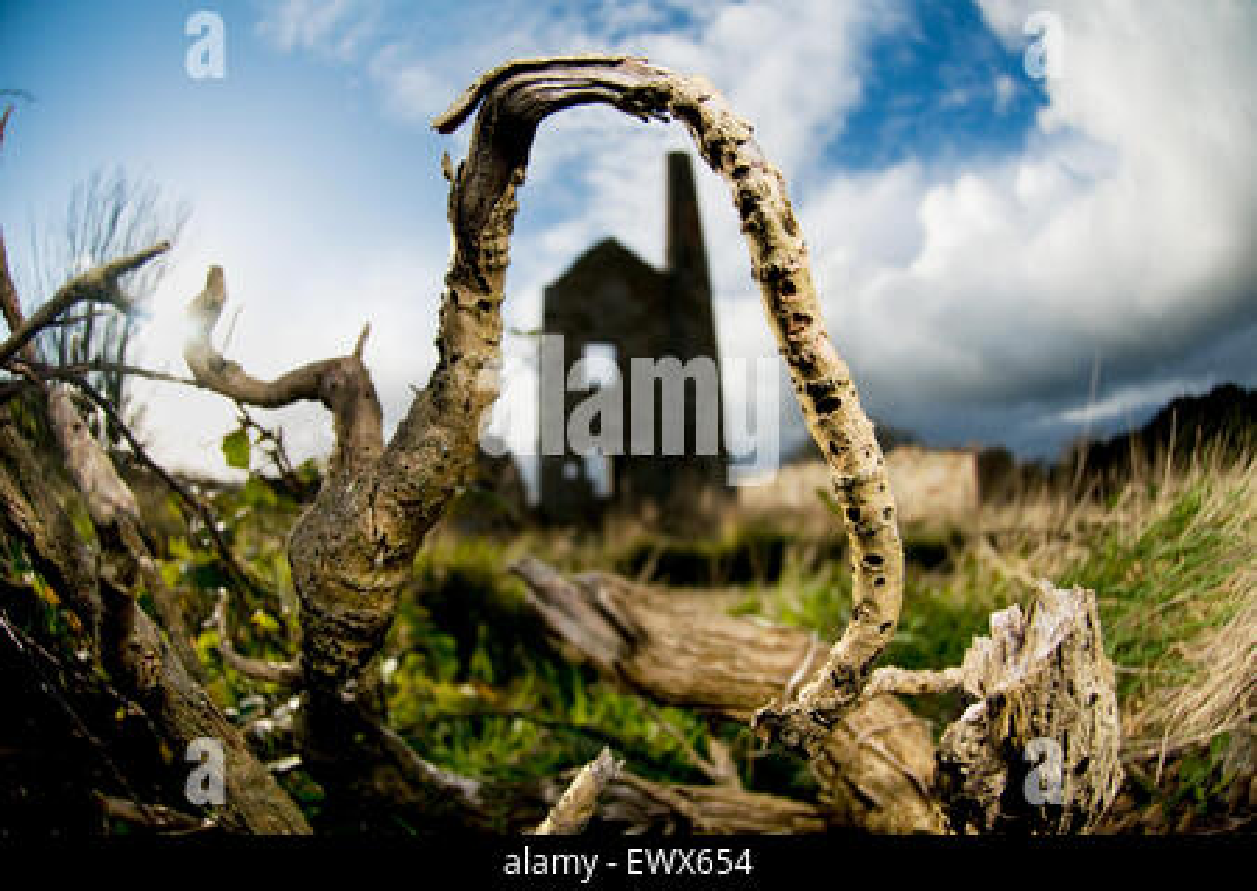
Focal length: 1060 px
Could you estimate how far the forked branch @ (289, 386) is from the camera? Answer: It's about 116.0 cm away.
